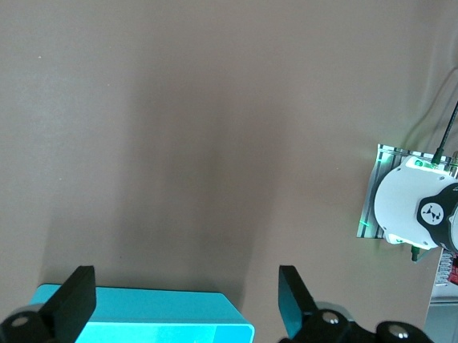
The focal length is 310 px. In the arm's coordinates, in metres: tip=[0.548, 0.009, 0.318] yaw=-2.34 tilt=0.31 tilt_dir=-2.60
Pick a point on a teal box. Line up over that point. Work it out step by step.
Teal box: pixel (128, 315)
Spot straight below the gripper: (137, 162)
Error right in the image ≈ -0.029 m
Error up in the image ≈ -0.198 m
Image right, in the arm's axes = (cos(yaw), sin(yaw)) = (cos(-2.34), sin(-2.34)) = (-0.696, -0.718)
Image up, in the arm's axes = (-sin(yaw), cos(yaw)) = (0.718, -0.696)
Move = error right × image right + error up × image up = -0.029 × (-0.696, -0.718) + (-0.198) × (0.718, -0.696) = (-0.122, 0.159) m
New position = tip + move = (0.548, 0.009) + (-0.122, 0.159) = (0.426, 0.168) m
Length of the move = √((-0.122)² + 0.159²) = 0.200 m
Lined up to begin with (within 0.02 m)? 0.200 ≥ 0.02, so no
